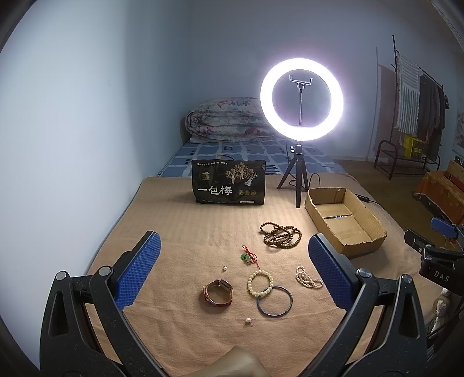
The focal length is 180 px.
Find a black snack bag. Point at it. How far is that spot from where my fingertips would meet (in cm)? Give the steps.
Where the fingertips would meet: pixel (232, 229), depth ≈ 13.1 cm
Black snack bag: pixel (218, 181), depth ≈ 57.2 cm
Forward = object depth - fingertip depth = 57.2 - 13.1 = 44.1 cm
Right of the fingertips ≈ -4.6 cm
Down from the fingertips ≈ -4.0 cm
Total distance = √(forward² + right² + down²) = √(44.1² + (-4.6)² + (-4.0)²) = 44.5 cm
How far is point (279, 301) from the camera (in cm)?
28.7
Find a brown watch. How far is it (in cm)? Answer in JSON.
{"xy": [221, 283], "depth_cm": 31.7}
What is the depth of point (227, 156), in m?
1.036
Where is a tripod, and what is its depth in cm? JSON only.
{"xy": [298, 157], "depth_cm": 56.2}
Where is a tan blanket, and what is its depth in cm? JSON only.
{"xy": [186, 333], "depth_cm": 22.8}
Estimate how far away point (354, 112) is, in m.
1.624
